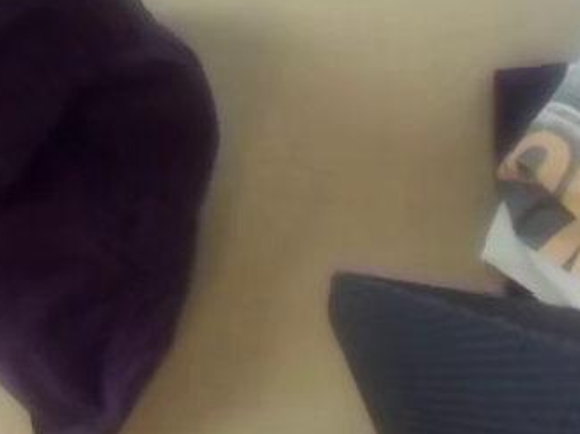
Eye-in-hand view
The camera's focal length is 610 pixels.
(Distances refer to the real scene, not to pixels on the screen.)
Between pixel x=568, y=199 and pixel x=570, y=6, what's the distance? Answer: 20.6 cm
How far away from the viewer does pixel x=298, y=176 sit? Answer: 31.9 cm
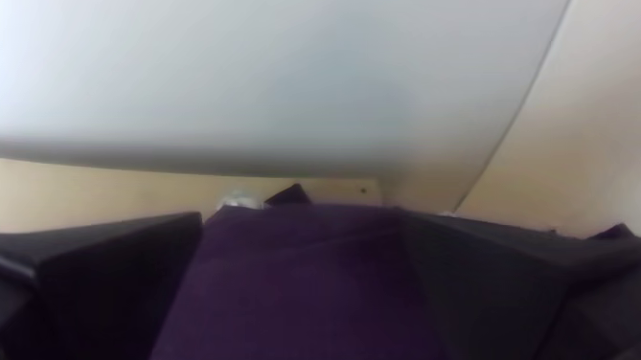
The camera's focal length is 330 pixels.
Between pixel x=83, y=79 and pixel x=567, y=189, what's the distance? Answer: 86.0 cm
How far away from the viewer does pixel x=560, y=162 sit? Answer: 49.5 cm
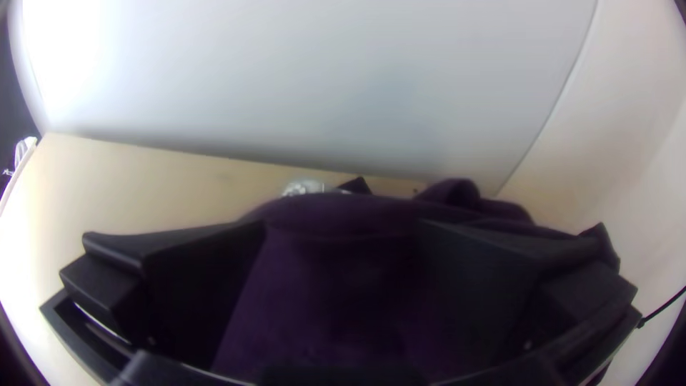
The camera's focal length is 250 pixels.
Between pixel x=196, y=189 and pixel x=150, y=211, what's the distance? Answer: 8.9 cm
How far away from the viewer does pixel x=196, y=189 sit? Answer: 32.5 cm
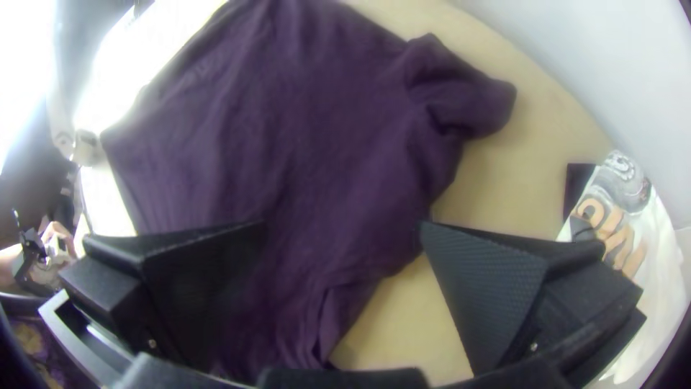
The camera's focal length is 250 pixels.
Between pixel x=527, y=19 and pixel x=304, y=21, what's the distance? Answer: 40.9 cm
How far away from the viewer does pixel x=484, y=150 sit? Answer: 25.3 cm
